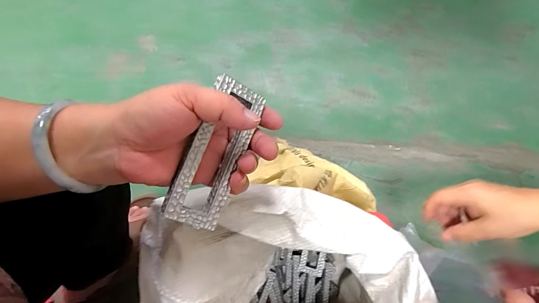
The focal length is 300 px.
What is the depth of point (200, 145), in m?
0.22
